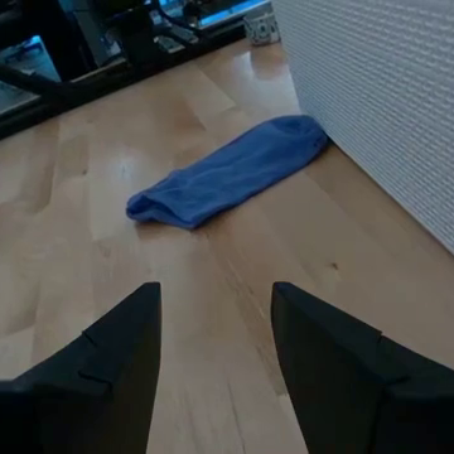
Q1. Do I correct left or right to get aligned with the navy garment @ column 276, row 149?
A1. right

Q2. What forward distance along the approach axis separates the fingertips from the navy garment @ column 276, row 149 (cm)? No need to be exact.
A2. 25

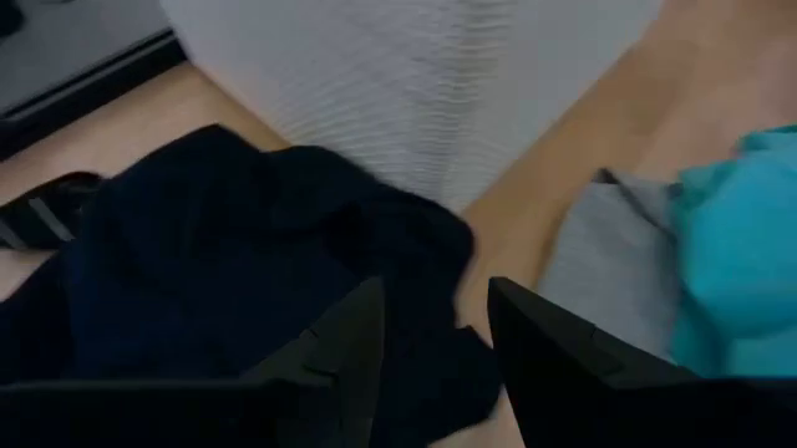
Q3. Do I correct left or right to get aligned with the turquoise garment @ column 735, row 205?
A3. right

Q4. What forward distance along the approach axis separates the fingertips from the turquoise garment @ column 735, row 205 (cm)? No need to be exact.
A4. 12

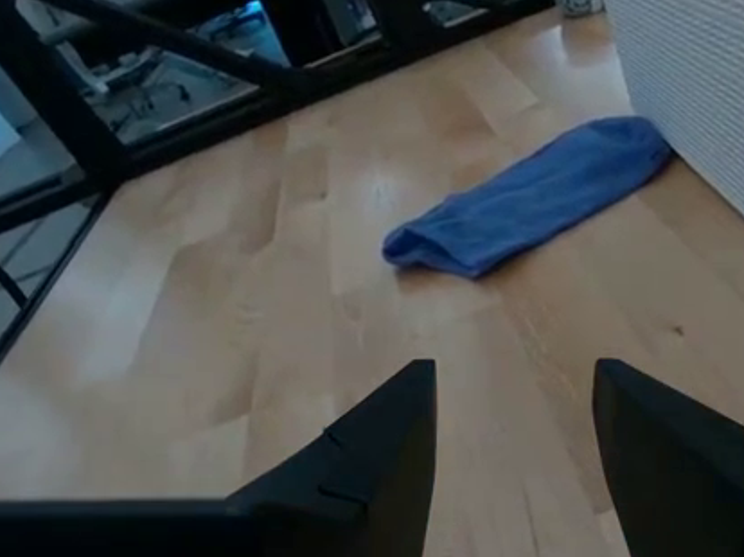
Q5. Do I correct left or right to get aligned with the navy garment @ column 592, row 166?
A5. right

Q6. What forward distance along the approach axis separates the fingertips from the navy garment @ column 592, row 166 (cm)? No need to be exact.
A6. 25

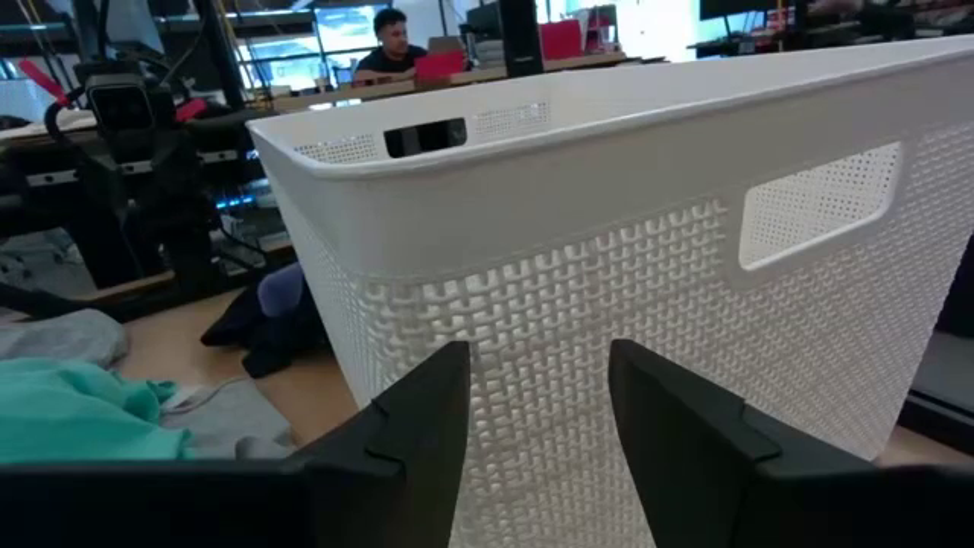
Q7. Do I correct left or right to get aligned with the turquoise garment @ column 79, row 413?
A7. left

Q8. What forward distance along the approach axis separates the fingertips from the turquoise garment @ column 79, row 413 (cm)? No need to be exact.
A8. 16

